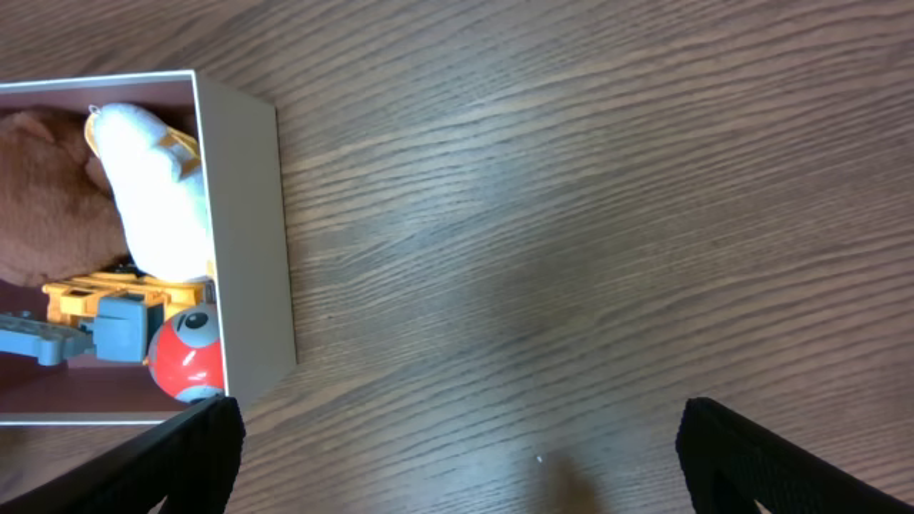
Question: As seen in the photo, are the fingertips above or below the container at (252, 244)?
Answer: below

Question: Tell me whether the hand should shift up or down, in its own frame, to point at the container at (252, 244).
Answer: down

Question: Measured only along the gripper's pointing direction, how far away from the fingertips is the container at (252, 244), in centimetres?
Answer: 19.1 cm

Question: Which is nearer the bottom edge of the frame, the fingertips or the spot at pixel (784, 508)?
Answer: the spot at pixel (784, 508)

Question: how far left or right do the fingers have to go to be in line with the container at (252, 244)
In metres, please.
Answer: 0.126 m left

